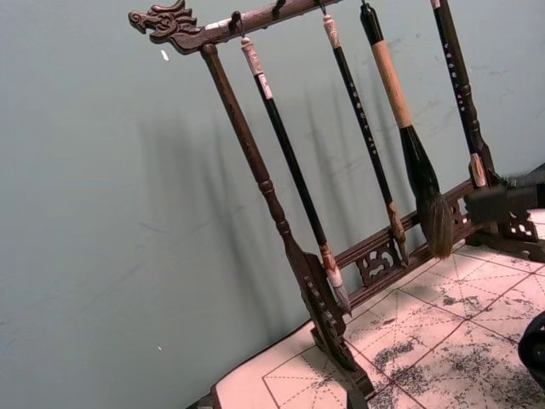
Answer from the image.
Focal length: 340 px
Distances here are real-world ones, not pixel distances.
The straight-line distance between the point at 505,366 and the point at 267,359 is 204 mm.
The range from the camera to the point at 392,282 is 301 mm.
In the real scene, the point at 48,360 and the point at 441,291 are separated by 396 mm, point to point.
